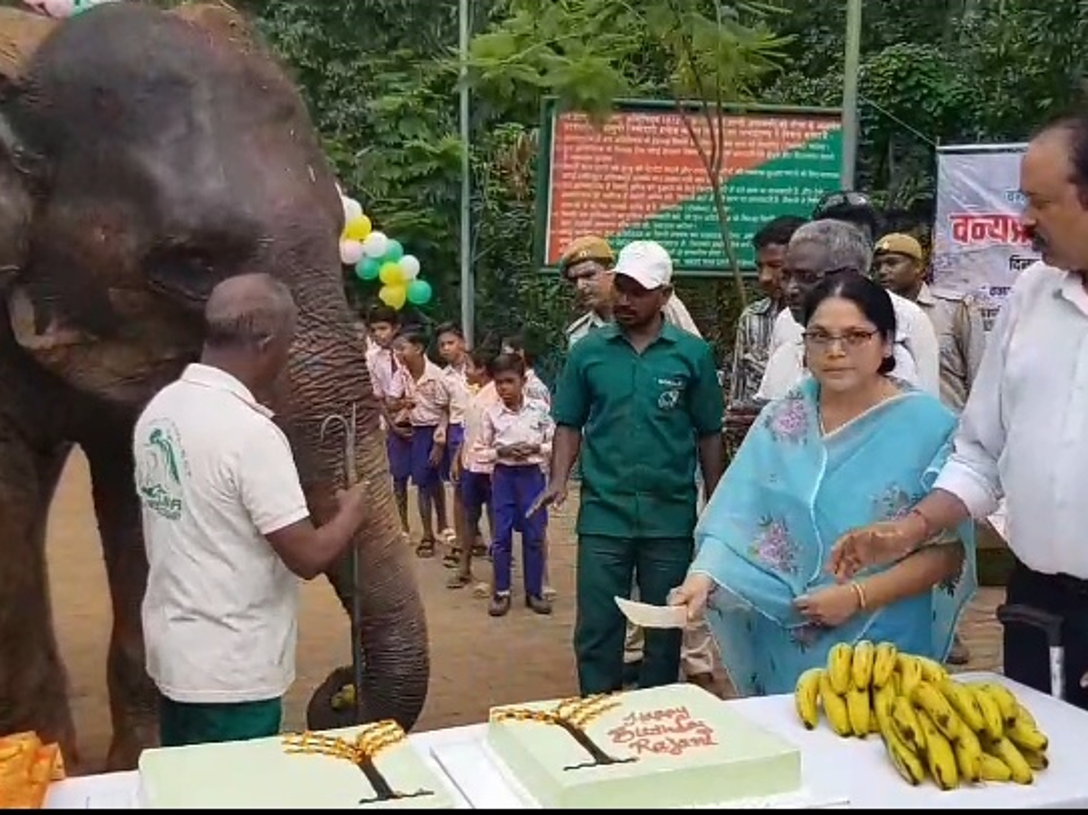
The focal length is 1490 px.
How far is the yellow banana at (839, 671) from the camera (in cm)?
253.3
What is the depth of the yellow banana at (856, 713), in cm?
241.1
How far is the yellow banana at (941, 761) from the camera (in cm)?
220.5
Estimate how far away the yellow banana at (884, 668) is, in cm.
250.8
